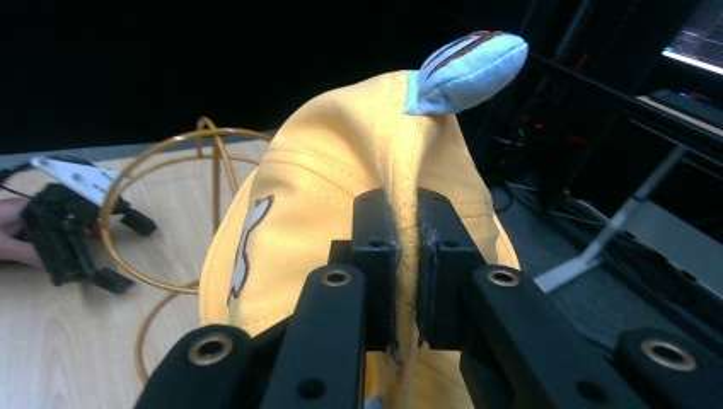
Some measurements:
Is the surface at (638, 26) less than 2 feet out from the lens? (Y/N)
N
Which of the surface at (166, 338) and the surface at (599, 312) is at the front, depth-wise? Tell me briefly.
The surface at (166, 338).
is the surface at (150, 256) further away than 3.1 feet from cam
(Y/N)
N
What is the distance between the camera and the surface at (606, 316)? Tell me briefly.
Depth: 4.6 feet.
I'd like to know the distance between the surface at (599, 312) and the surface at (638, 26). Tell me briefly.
Close to 3.8 feet.
